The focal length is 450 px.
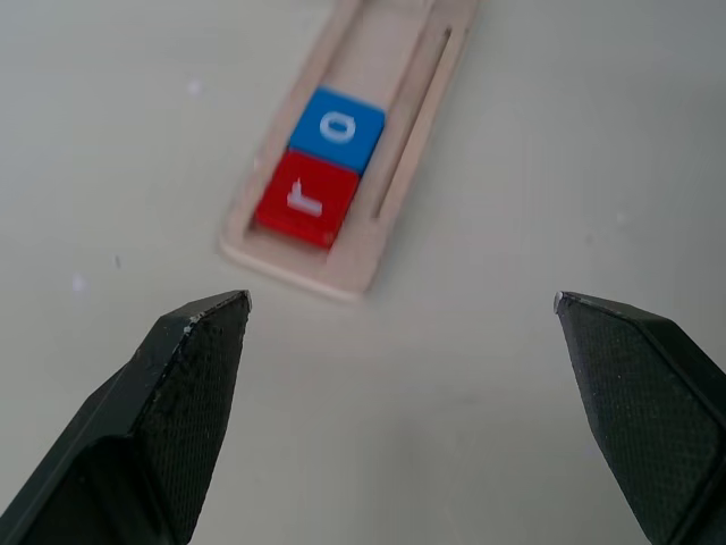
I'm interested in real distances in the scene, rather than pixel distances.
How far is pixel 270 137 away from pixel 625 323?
0.487 ft

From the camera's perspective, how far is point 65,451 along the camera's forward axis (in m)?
0.055

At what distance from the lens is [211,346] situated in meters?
0.078

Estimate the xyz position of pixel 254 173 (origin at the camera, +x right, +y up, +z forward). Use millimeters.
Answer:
(-42, 40, 175)

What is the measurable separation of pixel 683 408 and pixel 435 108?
0.152 m

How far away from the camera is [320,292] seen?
163mm

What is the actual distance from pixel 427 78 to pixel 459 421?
0.140m

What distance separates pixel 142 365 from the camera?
6.6cm

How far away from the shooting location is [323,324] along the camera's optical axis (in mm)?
159

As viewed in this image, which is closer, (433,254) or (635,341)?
(635,341)

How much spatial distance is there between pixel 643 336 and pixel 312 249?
0.116m

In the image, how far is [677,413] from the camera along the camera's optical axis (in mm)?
63

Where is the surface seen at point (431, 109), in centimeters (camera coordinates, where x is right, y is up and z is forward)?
(2.9, 6.8, 18.5)

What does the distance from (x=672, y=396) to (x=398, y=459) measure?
89mm

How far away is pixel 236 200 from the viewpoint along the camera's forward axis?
0.174 meters

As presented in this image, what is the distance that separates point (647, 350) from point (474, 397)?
7.8cm

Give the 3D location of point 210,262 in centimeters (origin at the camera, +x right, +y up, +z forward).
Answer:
(-5.6, 0.4, 16.6)

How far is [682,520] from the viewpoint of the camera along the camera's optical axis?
0.062 m

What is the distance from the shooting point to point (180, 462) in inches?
2.61

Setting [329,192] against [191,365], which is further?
[329,192]

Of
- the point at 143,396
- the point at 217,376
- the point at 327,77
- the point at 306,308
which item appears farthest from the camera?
the point at 327,77

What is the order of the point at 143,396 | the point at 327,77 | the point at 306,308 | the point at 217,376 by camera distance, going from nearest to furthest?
the point at 143,396 < the point at 217,376 < the point at 306,308 < the point at 327,77

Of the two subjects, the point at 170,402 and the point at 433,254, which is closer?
the point at 170,402
